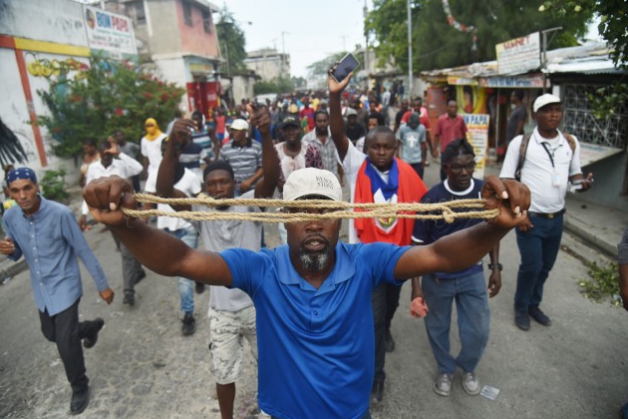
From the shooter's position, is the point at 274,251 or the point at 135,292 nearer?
the point at 274,251

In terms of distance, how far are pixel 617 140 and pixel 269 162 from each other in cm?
670

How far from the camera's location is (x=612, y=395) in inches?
124

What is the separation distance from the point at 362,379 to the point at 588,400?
233 centimetres

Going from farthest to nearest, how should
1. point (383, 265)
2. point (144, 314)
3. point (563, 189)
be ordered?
point (144, 314) → point (563, 189) → point (383, 265)

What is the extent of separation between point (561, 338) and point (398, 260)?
3002 mm

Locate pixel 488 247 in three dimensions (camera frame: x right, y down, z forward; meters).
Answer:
(0.67, 0.15, 1.56)

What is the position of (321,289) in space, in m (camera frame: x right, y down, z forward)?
(0.03, 0.35, 1.81)

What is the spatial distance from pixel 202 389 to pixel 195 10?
23267mm

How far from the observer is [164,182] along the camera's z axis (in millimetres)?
3090

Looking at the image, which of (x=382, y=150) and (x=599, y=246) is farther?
(x=599, y=246)

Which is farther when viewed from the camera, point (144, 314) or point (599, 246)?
point (599, 246)

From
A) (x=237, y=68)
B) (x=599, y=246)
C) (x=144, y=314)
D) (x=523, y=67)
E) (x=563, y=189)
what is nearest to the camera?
(x=563, y=189)

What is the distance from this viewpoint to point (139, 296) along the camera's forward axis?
521 centimetres

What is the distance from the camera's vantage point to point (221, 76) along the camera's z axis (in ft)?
83.6

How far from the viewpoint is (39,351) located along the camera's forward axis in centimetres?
423

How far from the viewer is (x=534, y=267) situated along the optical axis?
384 cm

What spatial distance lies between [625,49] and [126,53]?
15.2 m

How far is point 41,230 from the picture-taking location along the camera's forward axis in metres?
3.30

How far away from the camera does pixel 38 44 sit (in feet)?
34.1

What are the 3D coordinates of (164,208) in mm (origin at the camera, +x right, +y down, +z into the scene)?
(-1644, -16, 4512)

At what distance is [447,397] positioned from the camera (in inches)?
127

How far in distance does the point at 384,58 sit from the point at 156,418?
24.0 m
